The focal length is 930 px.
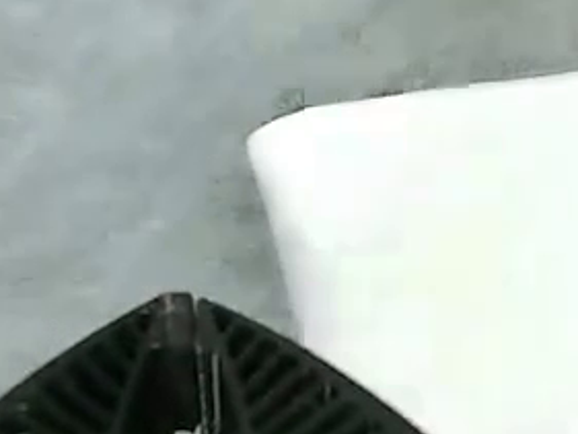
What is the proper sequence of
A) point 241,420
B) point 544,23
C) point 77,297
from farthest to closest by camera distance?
point 544,23
point 77,297
point 241,420

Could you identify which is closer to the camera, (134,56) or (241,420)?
(241,420)

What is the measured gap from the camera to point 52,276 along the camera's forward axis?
0.188m

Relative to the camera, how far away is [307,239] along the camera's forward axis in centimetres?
19.6

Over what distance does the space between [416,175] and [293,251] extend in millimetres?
32

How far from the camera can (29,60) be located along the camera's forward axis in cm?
19.5

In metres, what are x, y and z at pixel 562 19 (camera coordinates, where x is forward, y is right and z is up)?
(0.219, 0.064, 0.046)

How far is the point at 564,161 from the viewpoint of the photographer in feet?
0.689

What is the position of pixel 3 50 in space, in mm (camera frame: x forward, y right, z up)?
(194, -61, 35)

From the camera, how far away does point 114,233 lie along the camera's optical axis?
7.55 inches

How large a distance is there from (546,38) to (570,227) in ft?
0.147

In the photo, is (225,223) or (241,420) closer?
(241,420)

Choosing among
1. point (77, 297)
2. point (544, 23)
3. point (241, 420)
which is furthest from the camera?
point (544, 23)

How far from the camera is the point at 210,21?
20.3 cm

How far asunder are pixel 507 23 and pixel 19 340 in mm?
128

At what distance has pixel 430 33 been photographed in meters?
0.212

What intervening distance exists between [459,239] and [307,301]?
0.036 metres

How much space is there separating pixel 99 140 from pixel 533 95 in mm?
97

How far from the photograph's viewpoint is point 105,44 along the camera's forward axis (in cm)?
19.8

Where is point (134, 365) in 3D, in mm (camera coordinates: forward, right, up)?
(113, -18, -18)

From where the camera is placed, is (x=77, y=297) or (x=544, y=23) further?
(x=544, y=23)

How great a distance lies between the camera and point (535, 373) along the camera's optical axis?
7.65 inches

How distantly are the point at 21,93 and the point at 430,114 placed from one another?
3.48 inches
